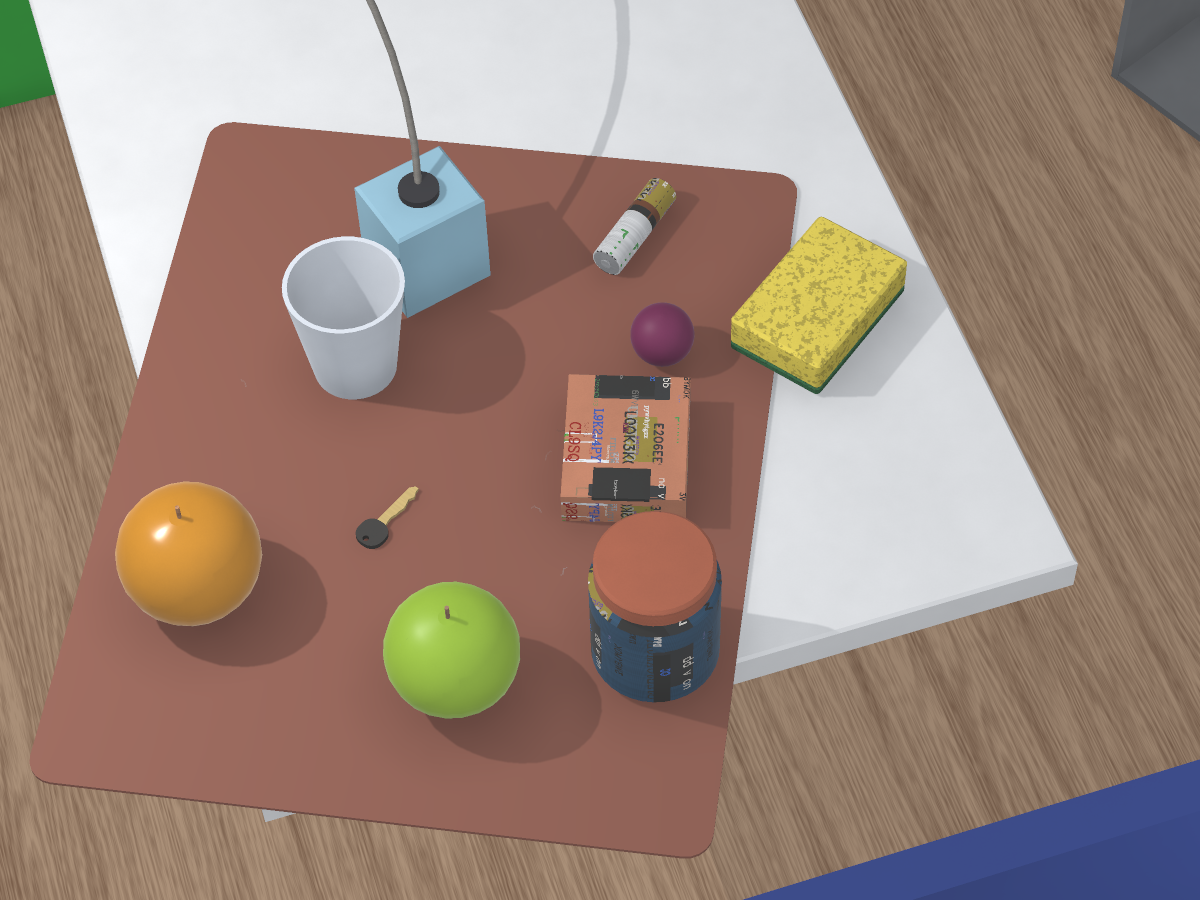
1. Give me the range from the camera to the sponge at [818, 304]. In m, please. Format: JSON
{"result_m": 1.76}
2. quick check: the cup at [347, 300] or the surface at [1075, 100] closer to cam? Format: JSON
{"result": "cup at [347, 300]"}
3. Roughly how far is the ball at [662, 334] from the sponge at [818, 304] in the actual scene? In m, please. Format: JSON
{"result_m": 0.10}
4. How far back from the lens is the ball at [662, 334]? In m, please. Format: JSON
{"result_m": 1.75}
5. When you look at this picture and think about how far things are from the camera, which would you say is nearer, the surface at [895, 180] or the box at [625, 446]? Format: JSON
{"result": "box at [625, 446]"}
